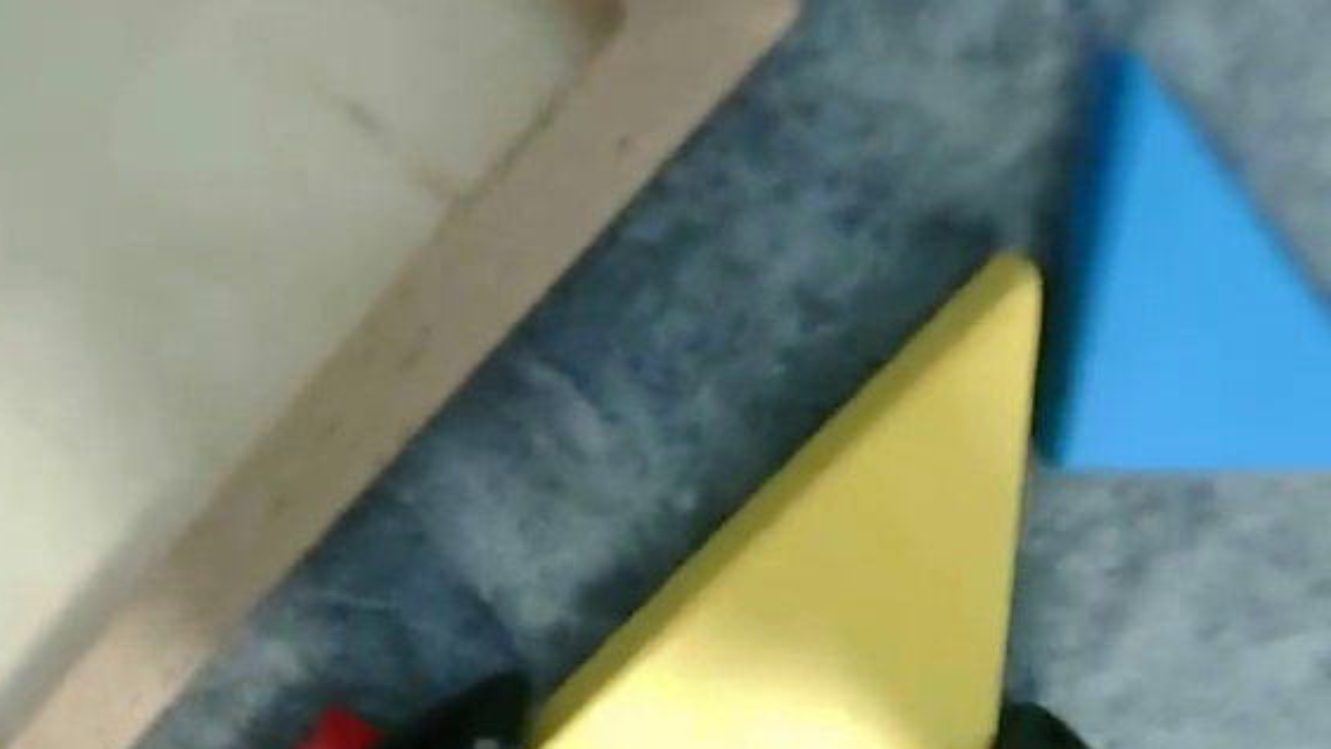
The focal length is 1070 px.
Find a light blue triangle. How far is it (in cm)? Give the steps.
Position in the image: (1178, 299)
Edges: (1182, 112), (1182, 470)
Size in the image = 470 - 112 = 358 px
True size ≈ 3.0 cm
Distance = focal length · true size / size in the image = 1070 · 3.0 / 358 = 9.0 cm
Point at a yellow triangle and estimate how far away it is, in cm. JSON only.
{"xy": [837, 657], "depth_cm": 10.3}
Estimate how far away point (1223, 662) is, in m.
0.114
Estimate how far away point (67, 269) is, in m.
0.098
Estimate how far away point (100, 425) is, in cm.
10.4
